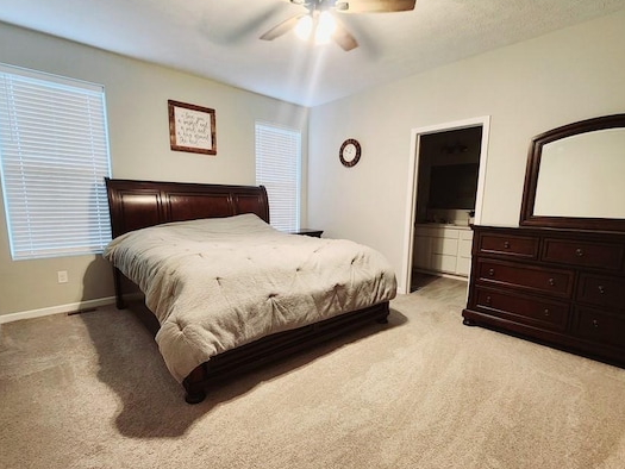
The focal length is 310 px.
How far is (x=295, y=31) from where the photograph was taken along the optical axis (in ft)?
8.16

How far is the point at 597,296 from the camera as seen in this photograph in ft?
7.37

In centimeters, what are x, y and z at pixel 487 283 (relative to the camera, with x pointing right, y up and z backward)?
(156, -45, -277)

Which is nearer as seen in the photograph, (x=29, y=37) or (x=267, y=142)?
(x=29, y=37)

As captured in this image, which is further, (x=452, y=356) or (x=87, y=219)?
(x=87, y=219)

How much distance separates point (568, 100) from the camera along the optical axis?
267 centimetres

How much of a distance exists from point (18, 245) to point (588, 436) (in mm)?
4380

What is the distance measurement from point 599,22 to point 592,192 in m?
1.29

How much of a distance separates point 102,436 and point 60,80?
313 centimetres

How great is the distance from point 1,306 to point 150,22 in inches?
112

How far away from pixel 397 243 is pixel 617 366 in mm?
2180

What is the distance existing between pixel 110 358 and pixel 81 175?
1.94 meters

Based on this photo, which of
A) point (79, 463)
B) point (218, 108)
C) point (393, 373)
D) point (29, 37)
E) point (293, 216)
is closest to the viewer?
point (79, 463)

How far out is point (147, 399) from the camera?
1.70 metres

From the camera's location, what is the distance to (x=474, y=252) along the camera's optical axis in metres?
2.87

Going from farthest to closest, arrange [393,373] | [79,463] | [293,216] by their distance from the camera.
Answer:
[293,216], [393,373], [79,463]

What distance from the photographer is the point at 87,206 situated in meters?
3.09

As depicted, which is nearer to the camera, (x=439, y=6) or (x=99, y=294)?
(x=439, y=6)

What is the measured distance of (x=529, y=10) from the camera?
94.5 inches

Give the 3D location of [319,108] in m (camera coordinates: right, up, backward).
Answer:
(0.10, 1.88, -4.71)

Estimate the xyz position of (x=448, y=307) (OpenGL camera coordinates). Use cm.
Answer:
(148, -82, -337)

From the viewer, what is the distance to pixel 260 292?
6.23 ft

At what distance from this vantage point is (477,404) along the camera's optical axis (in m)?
1.74
